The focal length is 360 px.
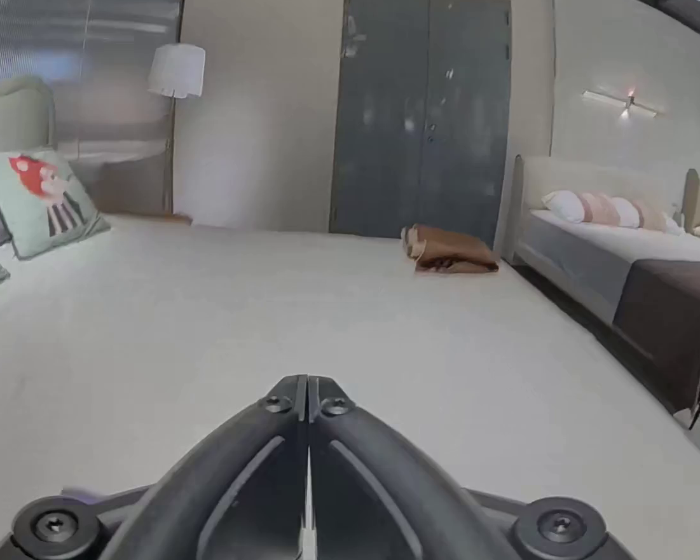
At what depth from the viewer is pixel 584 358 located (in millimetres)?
632

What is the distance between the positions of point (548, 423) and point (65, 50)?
2.312 metres

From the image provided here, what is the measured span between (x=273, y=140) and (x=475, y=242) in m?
2.064

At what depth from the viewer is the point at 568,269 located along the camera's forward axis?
2.077 metres

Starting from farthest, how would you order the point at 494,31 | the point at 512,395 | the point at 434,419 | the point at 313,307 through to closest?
the point at 494,31, the point at 313,307, the point at 512,395, the point at 434,419

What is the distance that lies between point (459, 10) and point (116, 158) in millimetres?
2879

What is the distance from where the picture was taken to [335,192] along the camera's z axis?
2.874 metres

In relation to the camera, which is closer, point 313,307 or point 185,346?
point 185,346

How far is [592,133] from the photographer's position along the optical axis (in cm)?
265.8

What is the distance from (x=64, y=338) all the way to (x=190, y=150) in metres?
2.613

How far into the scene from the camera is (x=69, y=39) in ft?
3.890

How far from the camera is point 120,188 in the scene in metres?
2.031

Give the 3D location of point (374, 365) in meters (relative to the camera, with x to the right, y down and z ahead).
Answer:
(0.041, 0.142, 0.595)

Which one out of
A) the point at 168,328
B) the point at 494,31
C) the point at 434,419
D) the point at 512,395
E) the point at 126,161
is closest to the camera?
the point at 434,419

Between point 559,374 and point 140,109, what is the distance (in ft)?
8.996

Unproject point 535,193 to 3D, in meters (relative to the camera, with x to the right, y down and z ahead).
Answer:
(1.515, -0.645, 2.639)

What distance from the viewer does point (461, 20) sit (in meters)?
2.352

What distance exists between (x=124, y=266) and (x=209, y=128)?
2.221m

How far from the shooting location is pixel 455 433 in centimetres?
45.0

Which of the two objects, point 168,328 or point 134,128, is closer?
point 168,328

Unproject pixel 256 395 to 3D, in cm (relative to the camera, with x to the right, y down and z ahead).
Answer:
(-12.7, 16.5, 48.4)

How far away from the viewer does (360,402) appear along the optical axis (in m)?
0.500

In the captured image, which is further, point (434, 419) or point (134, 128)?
point (134, 128)
